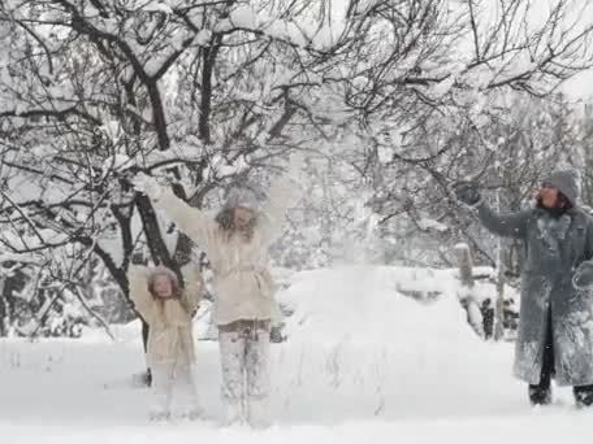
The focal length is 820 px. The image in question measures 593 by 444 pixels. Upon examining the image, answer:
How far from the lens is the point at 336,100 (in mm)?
5658

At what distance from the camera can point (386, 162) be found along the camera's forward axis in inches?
227

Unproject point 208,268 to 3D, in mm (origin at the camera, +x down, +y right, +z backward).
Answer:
(423, -805, -7483)

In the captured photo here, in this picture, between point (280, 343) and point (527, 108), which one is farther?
point (527, 108)

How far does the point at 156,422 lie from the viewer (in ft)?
16.2

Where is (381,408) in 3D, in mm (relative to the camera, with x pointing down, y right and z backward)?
(1274, 581, -5578)

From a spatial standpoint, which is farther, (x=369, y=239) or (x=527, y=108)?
(x=527, y=108)

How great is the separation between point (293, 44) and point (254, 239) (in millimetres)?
1361

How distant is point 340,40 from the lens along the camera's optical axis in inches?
213

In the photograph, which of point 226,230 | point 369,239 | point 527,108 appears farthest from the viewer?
point 527,108

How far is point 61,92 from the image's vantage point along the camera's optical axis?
580cm

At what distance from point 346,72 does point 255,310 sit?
5.91ft

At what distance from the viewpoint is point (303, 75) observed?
556cm

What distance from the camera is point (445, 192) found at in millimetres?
6285

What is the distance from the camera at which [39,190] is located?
253 inches

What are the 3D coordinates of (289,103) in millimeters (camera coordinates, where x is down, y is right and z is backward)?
(-860, -52, -5902)

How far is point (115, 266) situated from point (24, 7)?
7.74 ft

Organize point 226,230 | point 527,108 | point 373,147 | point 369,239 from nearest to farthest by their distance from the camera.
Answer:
point 226,230, point 373,147, point 369,239, point 527,108

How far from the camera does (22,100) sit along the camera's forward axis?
572 centimetres

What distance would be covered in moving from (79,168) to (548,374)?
11.7 ft

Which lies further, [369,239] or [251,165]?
[369,239]

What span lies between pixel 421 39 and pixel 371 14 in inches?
20.8

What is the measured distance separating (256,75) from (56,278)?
7.43ft
